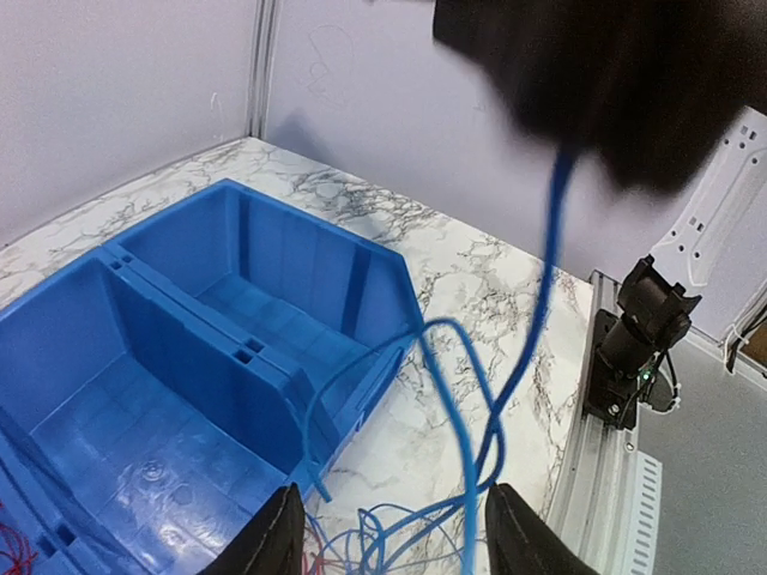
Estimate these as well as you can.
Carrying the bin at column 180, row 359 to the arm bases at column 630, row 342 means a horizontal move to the right in the frame.
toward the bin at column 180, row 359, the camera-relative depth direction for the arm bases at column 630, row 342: closer
